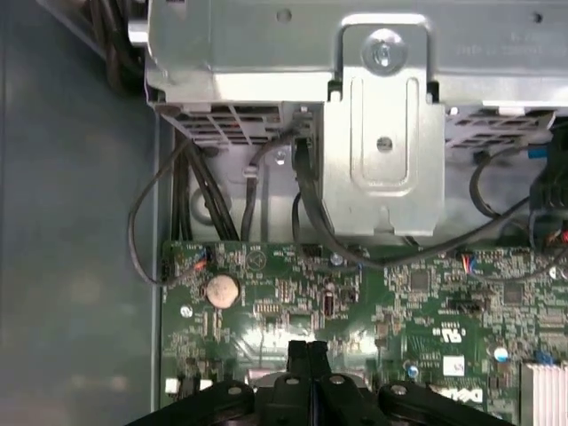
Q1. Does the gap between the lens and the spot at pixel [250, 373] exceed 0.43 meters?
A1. No

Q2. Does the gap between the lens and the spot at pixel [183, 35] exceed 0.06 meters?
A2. Yes

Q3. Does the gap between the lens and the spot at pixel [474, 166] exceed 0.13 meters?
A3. Yes

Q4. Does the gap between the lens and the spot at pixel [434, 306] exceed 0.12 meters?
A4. Yes

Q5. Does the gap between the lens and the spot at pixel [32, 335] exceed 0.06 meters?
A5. Yes

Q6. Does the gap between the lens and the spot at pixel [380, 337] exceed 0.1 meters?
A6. Yes

